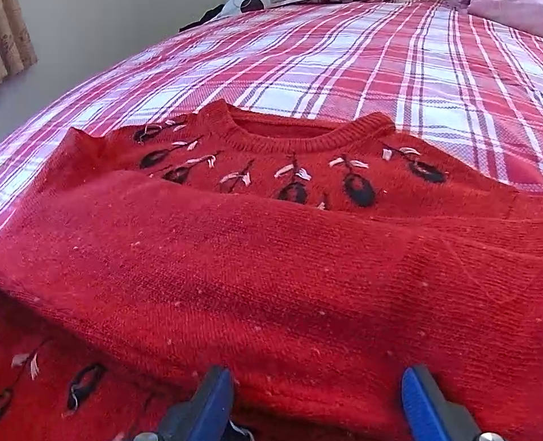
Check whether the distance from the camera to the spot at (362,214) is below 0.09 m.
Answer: No.
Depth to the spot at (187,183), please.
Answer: I'd estimate 24.7 cm.
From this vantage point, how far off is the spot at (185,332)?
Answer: About 13.4 cm.
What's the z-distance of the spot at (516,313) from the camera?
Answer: 10.5 cm from the camera.
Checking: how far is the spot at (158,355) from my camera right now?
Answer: Around 12.9 cm.
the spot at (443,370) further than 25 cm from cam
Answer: No.
